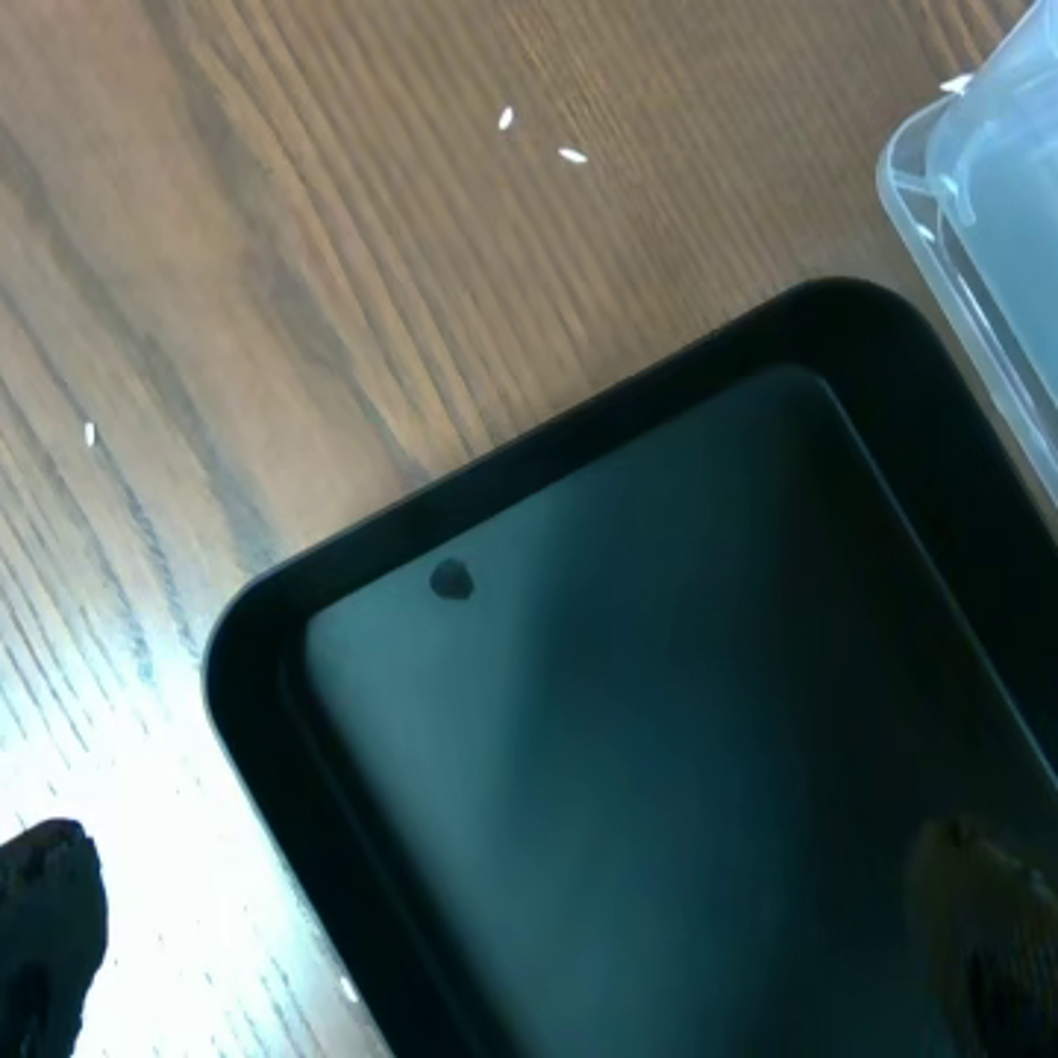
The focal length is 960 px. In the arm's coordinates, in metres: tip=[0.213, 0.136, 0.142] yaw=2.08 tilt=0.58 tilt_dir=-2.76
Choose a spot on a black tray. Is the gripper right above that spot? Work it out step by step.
Black tray: at (606, 703)
Going straight down, the gripper lands at: (445, 729)
Gap right in the image ≈ 0.043 m
Gap up in the image ≈ 0.007 m
Image right, in the arm's axes = (cos(yaw), sin(yaw)) = (cos(2.08), sin(2.08)) = (-0.487, 0.873)
Image up, in the arm's axes = (-sin(yaw), cos(yaw)) = (-0.873, -0.487)
Move = gap right × image right + gap up × image up = 0.043 × (-0.487, 0.873) + 0.007 × (-0.873, -0.487) = (-0.027, 0.034) m
Target = tip + move = (0.213, 0.136) + (-0.027, 0.034) = (0.186, 0.170) m
Length of the move = √((-0.027)² + 0.034²) = 0.043 m
Lined up (within 0.02 m)? 0.043 ≥ 0.02, so no
